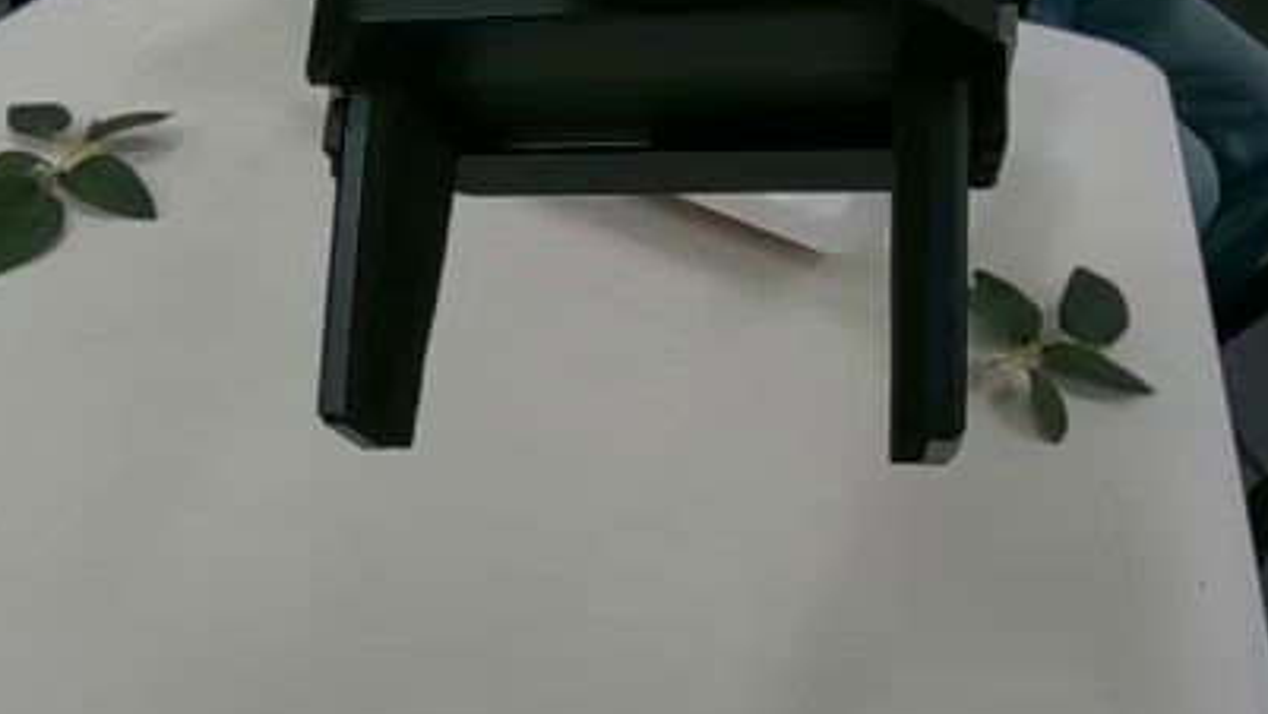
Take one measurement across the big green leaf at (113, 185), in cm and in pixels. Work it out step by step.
Physical span ~ 4.7 cm
Endpoints: (66, 170), (153, 199)
Span in the image = sqrt((153 - 66)**2 + (199 - 170)**2) = 92 px
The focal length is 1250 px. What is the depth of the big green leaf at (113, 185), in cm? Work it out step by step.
Depth = focal length * physical span / span in the image = 1250 * 4.7 / 92 = 63.9 cm
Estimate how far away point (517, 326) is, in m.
0.589
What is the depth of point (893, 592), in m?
0.495
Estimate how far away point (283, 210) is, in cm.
63.4
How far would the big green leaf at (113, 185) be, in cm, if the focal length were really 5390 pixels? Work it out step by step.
Depth = focal length * physical span / span in the image = 5390 * 4.7 / 92 = 275.4 cm
